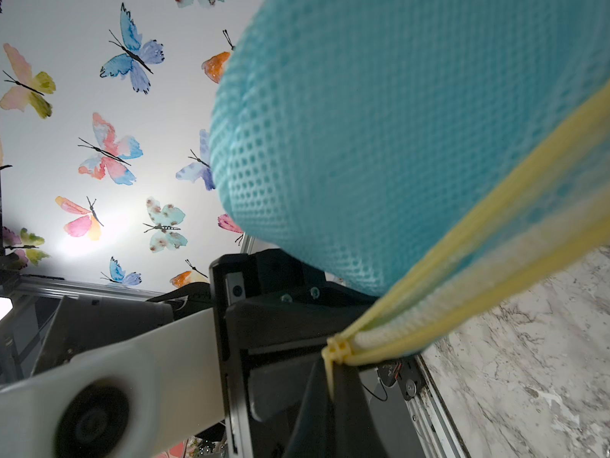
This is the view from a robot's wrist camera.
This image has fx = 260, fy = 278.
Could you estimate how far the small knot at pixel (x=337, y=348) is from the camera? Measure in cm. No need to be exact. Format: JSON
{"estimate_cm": 8}
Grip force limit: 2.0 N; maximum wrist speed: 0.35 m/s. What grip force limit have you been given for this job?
My grip force limit is 2.0 N.
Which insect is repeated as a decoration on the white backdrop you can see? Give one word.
Butterfly
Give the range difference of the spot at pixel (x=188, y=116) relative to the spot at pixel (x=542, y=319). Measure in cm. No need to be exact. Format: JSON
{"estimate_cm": 28}
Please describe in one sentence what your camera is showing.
A blue mesh bag with a yellow drawstring hangs close to the camera by a black gripper, with a butterfly-patterned wall and a marbled surface behind it.
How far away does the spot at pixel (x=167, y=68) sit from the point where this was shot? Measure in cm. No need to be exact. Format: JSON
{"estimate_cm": 57}
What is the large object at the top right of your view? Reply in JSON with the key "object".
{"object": "blue mesh bag"}
